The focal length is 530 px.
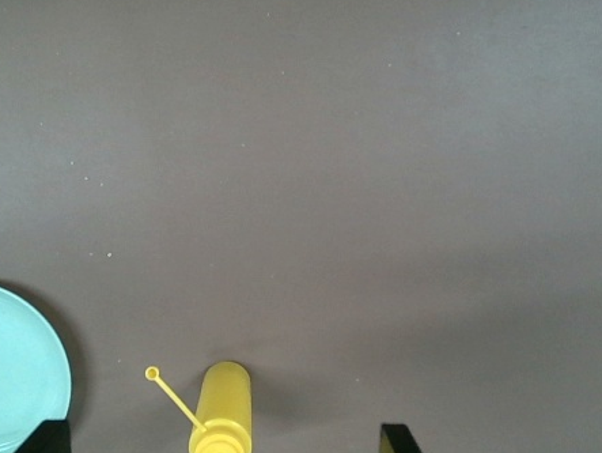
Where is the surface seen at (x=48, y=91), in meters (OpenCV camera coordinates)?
(-0.242, -0.129, 0.490)

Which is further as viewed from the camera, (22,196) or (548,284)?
(548,284)

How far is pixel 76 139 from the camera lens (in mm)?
496

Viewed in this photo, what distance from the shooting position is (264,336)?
1.722 feet

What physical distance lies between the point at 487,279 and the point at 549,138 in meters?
0.153

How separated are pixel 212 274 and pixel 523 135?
0.337 meters

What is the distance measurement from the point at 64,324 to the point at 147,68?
264 millimetres

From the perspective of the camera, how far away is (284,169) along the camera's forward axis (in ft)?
1.690

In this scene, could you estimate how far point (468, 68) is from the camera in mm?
527

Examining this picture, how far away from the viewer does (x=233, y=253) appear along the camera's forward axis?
51.6cm

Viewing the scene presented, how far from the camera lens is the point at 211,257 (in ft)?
1.688

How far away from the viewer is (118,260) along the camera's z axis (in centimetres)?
50.7

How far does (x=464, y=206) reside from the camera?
0.535m

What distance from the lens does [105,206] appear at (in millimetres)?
502

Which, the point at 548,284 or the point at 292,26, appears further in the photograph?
the point at 548,284

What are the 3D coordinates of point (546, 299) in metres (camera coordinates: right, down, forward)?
(0.250, 0.075, 0.550)

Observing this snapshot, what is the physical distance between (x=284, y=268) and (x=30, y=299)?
25.5cm

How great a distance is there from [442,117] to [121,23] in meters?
0.321

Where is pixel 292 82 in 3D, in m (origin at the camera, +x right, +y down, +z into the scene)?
(-0.009, -0.138, 0.511)

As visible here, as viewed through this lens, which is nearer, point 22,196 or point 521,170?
point 22,196

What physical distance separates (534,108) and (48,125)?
1.558 feet
